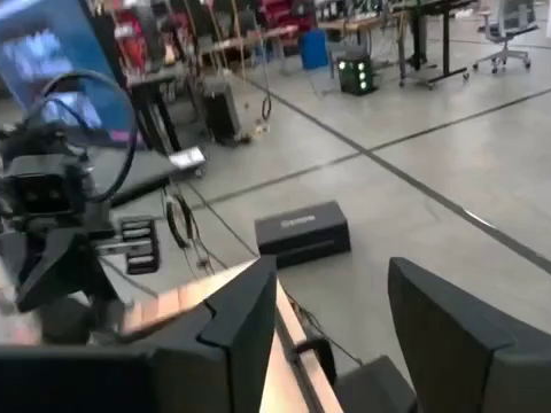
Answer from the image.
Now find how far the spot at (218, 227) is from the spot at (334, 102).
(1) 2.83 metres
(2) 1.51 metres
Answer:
1
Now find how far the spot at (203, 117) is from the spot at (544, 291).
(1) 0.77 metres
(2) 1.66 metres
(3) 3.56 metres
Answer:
3
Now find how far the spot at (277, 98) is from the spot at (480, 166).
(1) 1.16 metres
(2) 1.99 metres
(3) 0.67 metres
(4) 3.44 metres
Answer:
4
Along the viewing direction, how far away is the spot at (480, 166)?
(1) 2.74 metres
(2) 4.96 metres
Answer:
1
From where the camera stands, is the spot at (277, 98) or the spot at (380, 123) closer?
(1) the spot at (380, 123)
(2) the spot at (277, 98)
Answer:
1
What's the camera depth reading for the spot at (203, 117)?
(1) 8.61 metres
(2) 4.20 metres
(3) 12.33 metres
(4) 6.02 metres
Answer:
2
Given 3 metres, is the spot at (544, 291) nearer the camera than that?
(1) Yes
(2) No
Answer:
1
